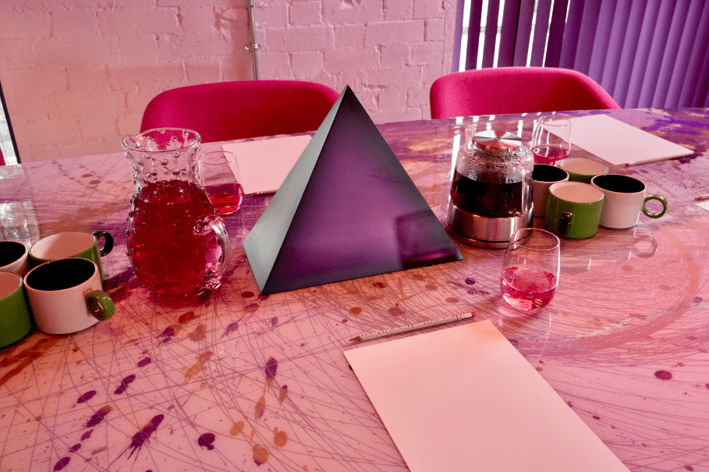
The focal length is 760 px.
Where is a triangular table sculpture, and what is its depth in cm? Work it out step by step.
Pixel: (345, 211)
Endpoints: (253, 271), (405, 171)
Size in pixels = sqrt((405 - 253)^2 + (271 - 171)^2) = 182 px
Real size ≈ 26.5 cm
Distance = focal length * real size / size in pixels = 760 * 26.5 / 182 = 110.7 cm
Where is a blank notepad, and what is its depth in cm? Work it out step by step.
Pixel: (622, 141)
Endpoints: (572, 129), (692, 154)
Size in pixels = sqrt((692 - 572)^2 + (154 - 129)^2) = 123 px
Real size ≈ 25.5 cm
Distance = focal length * real size / size in pixels = 760 * 25.5 / 123 = 157.6 cm
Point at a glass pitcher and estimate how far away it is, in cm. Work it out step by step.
Pixel: (172, 217)
Endpoints: (157, 129), (188, 296)
Size in pixels = sqrt((188 - 157)^2 + (296 - 129)^2) = 170 px
Real size ≈ 22.7 cm
Distance = focal length * real size / size in pixels = 760 * 22.7 / 170 = 101.5 cm
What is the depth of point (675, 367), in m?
0.95
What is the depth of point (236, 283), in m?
1.11
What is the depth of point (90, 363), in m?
0.96
